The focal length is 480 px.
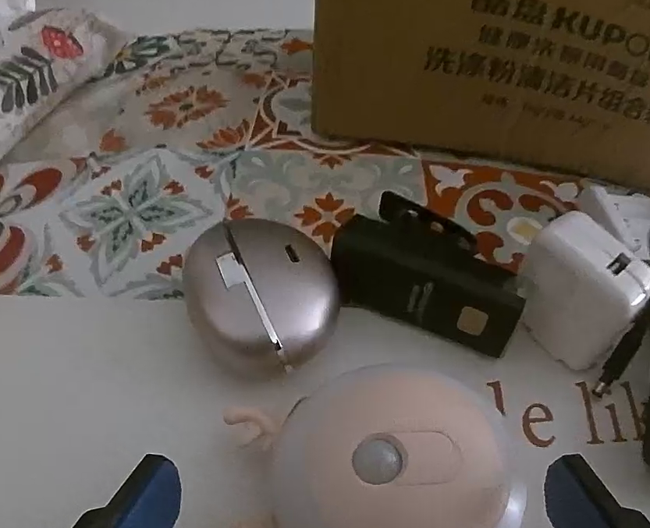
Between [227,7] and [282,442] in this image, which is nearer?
[282,442]

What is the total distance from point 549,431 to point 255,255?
11.7 cm

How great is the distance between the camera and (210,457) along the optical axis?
0.457 feet

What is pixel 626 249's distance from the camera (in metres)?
0.145

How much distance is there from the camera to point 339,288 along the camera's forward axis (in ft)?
0.533

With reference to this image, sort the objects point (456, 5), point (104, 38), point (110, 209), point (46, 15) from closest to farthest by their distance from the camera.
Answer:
point (456, 5), point (110, 209), point (46, 15), point (104, 38)

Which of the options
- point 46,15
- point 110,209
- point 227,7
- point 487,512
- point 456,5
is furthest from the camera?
point 227,7

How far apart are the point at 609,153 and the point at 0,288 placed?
312mm

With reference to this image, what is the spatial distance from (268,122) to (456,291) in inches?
6.36

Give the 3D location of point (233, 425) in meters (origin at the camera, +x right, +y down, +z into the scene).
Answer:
(-0.030, 0.051, 0.147)

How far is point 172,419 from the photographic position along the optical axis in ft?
0.483

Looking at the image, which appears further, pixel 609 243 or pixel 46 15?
pixel 46 15

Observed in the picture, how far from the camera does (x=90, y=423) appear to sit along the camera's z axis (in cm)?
14.5

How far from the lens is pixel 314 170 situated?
236 millimetres

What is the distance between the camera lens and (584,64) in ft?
0.620

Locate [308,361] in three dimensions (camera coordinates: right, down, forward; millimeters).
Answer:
(-5, 31, 151)

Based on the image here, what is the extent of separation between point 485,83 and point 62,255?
20.9 centimetres

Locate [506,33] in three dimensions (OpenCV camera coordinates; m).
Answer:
(0.078, -0.105, 0.186)

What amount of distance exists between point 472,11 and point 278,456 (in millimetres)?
188

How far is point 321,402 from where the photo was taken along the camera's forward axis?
0.403ft

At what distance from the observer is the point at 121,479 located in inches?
5.22

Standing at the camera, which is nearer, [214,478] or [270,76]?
[214,478]

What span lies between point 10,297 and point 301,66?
23.9 cm
